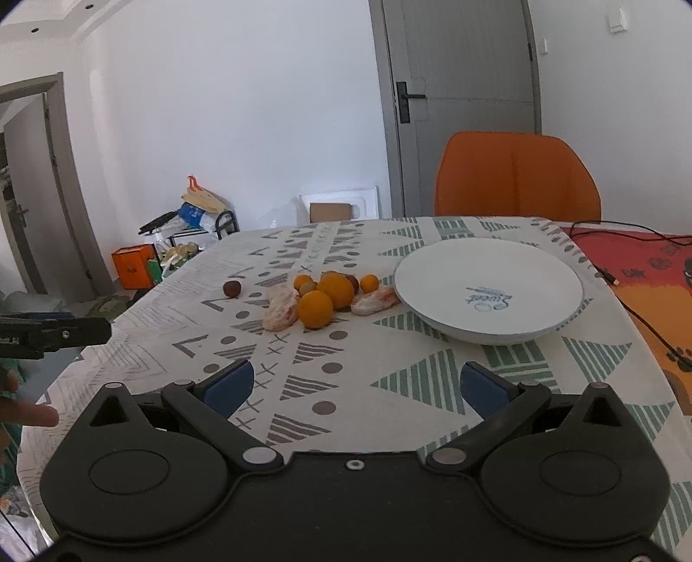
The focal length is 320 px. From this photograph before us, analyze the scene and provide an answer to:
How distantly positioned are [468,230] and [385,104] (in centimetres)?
131.2

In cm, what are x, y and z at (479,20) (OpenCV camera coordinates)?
(65.6, -140.8, 118.2)

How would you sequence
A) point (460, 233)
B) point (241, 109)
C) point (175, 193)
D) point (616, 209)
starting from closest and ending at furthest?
1. point (460, 233)
2. point (616, 209)
3. point (241, 109)
4. point (175, 193)

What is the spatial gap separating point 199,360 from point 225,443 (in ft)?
0.94

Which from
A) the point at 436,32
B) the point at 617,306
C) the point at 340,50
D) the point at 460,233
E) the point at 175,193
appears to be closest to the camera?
the point at 617,306

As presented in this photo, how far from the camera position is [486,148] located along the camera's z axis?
2.469ft

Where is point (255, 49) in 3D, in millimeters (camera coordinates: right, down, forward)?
(-575, -1364, 1427)

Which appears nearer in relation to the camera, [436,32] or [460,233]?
[460,233]

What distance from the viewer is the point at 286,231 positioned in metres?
0.63

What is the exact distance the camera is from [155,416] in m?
0.07

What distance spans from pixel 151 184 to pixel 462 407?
8.039ft

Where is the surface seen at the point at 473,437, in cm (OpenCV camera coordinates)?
(2.6, 3.3, 6.2)

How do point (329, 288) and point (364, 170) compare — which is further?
point (364, 170)

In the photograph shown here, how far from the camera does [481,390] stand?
10.5cm

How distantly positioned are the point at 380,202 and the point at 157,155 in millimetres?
1583

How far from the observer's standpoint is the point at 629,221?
785mm

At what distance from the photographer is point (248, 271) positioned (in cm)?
47.8

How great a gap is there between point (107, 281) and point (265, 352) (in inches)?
111.51

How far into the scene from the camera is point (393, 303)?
35.4cm

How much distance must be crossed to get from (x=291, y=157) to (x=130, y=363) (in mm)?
1664

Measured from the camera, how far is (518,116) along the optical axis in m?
1.41

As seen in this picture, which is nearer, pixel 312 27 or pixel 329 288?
pixel 329 288

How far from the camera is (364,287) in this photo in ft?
1.24
